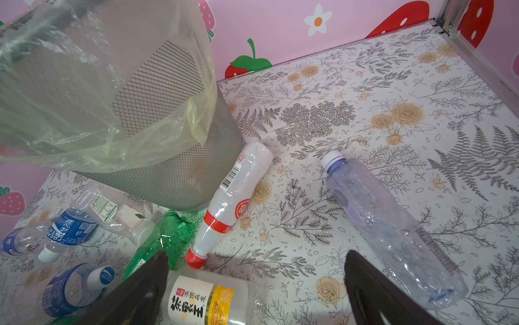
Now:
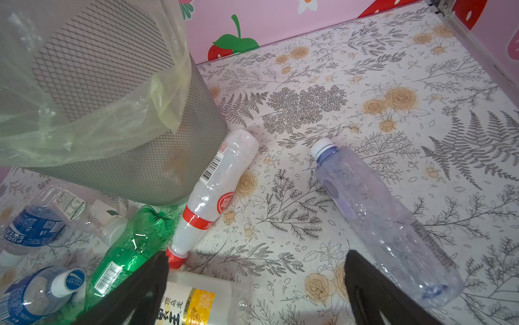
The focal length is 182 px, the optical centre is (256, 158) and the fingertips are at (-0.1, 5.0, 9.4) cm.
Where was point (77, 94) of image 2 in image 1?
[133, 116]
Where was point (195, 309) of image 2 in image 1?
[217, 303]
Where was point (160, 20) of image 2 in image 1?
[195, 54]
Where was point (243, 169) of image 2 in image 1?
[258, 179]
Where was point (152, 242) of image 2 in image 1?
[174, 244]
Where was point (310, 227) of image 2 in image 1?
[321, 233]
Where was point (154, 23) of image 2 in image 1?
[192, 58]
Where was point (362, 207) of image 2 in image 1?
[370, 215]
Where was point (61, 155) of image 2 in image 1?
[117, 164]
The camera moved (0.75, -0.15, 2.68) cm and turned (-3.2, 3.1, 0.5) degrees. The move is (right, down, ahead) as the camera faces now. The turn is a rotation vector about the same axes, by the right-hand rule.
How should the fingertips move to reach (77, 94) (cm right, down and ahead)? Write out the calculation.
Match in image 1: (133, 116)
Lens distortion: small
With the camera's turn undone = (133, 116) rotated by (3.2, -3.1, -0.5) degrees = (116, 104)
Disparity in x = 116 - 77 = 39 px
Pixels from centre = 116 - 256 = -140 px
Depth = (focal length * move right - pixels from centre * move ahead) / disparity = (182 * 0.75 - (-140) * 2.68) / 39 = (136.5 - (-375.2)) / 39 = 511.7 / 39 = 13.1 cm
Right of the camera ≈ -12.9 cm
Down from the camera ≈ -4.3 cm
From the fingertips = (right, down, depth) - fingertips = (-12.9, -4.3, 13.1) - (-0.1, 5.0, 9.4) = (-12.8, -9.3, 3.7) cm
Between the fingers? no
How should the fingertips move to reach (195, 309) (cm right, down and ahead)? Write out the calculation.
Match in image 1: (217, 303)
Lens distortion: small
With the camera's turn undone = (217, 303) rotated by (3.2, -3.1, -0.5) degrees = (210, 289)
Disparity in y = 289 - 309 = -20 px
Pixels from centre = 289 - 158 = 131 px
Depth = (focal length * move down - pixels from centre * move ahead) / disparity = (182 * (-0.15) - 131 * 2.68) / (-20) = (-27.3 - 351.08) / (-20) = -378.38 / (-20) = 18.9 cm
Right of the camera ≈ -6.3 cm
Down from the camera ≈ 14.7 cm
From the fingertips = (right, down, depth) - fingertips = (-6.3, 14.7, 18.9) - (-0.1, 5.0, 9.4) = (-6.2, 9.7, 9.5) cm
Between the fingers? no
